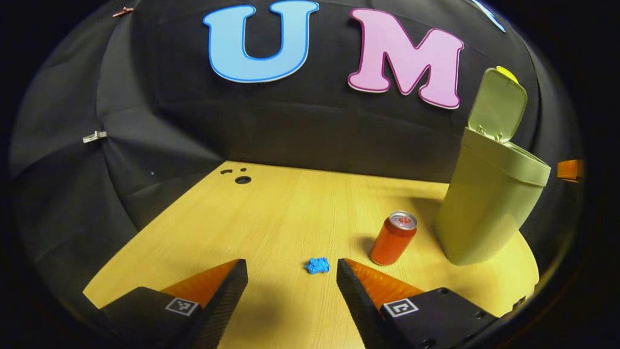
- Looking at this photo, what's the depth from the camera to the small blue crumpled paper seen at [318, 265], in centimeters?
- Looks like 30.2 centimeters.
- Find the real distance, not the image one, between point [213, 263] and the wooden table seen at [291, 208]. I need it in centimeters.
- Around 23.7 centimeters, point to point.
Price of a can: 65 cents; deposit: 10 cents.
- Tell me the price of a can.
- 65 cents
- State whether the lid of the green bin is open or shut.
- The bin's lid is open.
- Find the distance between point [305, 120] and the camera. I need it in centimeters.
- Depth: 52.4 centimeters.
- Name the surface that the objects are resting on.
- A light wooden tabletop.
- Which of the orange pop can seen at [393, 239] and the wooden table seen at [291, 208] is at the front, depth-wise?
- That's the orange pop can.
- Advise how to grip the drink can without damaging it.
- Grip its sides gently, without squeezing.
